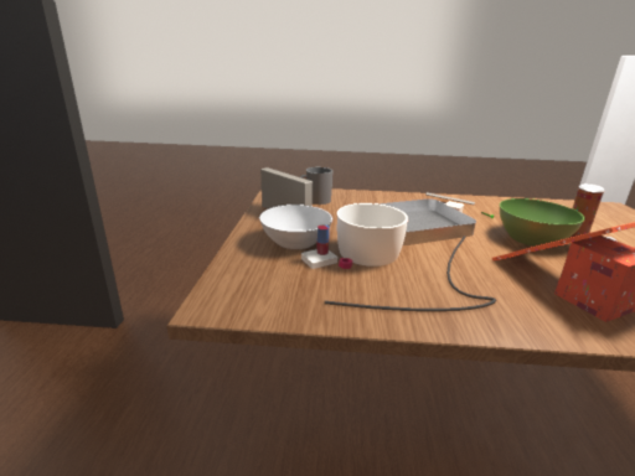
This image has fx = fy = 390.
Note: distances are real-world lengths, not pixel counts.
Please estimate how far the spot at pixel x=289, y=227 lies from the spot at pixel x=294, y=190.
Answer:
11 cm
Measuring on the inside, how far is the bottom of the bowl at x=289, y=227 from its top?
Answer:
5 cm
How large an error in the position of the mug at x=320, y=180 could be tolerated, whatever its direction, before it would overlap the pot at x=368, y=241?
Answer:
26 cm
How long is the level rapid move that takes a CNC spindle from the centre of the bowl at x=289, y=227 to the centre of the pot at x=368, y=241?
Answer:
18 cm
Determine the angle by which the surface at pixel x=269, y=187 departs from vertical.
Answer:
0 degrees
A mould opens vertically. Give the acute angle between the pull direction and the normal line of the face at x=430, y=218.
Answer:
0 degrees
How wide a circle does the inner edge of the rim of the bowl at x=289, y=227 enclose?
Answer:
16 cm
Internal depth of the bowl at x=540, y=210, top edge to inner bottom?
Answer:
7 cm
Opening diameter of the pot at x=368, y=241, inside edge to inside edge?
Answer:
15 cm
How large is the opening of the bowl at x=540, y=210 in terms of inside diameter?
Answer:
18 cm
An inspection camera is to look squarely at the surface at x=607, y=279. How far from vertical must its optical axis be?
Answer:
90 degrees
